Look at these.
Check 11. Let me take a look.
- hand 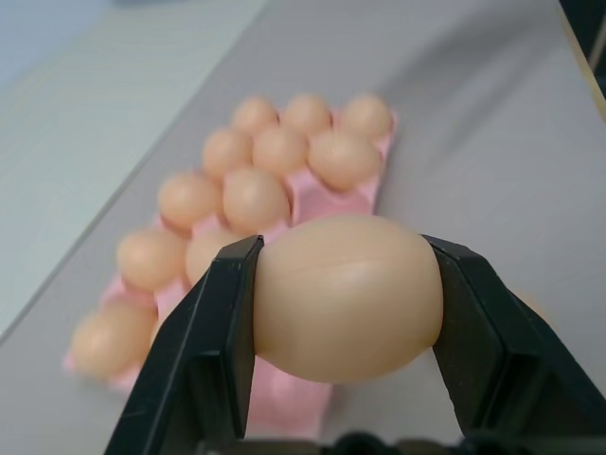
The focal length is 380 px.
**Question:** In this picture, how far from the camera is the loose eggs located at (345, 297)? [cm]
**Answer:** 7.8 centimeters.

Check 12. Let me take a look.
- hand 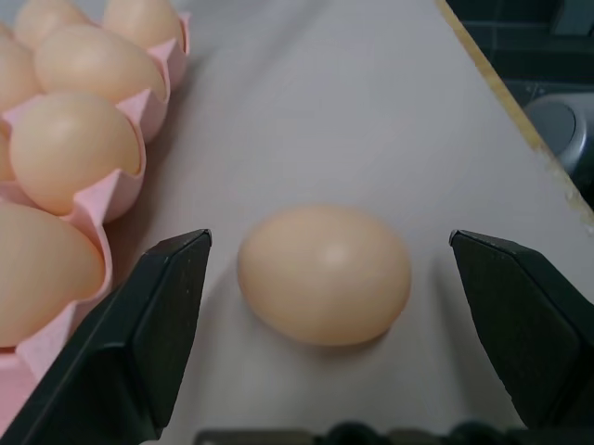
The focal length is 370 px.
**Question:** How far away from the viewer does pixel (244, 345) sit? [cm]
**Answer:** 10.5 centimeters.

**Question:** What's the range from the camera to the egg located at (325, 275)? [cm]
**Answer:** 8.1 centimeters.

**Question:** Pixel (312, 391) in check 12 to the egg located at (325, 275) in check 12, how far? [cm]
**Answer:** 3.6 centimeters.

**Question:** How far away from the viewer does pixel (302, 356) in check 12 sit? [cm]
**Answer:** 10.1 centimeters.

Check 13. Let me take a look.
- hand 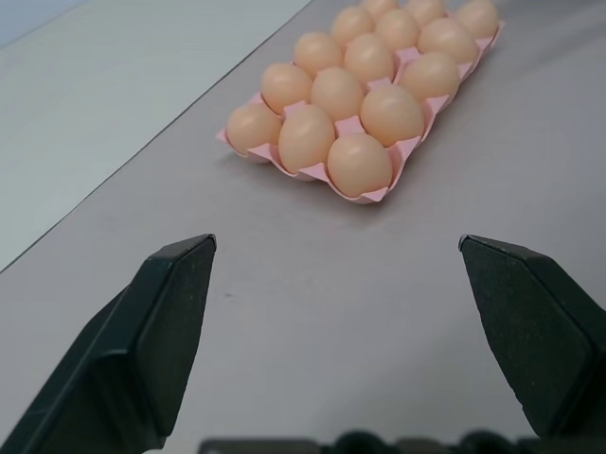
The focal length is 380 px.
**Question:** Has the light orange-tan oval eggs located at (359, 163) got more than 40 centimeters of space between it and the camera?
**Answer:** No.

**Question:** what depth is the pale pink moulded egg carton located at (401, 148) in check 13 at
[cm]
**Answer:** 22.9 centimeters.

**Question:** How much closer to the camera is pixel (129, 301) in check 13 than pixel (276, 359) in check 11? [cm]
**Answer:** 2.0 centimeters.

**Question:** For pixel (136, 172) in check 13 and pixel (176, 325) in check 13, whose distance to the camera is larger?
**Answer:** Pixel (136, 172) in check 13.

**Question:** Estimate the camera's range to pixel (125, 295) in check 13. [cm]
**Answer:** 6.6 centimeters.

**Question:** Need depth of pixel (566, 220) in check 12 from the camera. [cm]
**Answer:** 11.6 centimeters.

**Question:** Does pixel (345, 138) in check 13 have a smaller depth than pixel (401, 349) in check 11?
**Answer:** No.

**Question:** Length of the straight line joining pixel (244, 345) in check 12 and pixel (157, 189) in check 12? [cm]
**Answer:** 7.8 centimeters.

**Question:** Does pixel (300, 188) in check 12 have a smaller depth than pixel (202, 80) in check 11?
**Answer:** Yes.

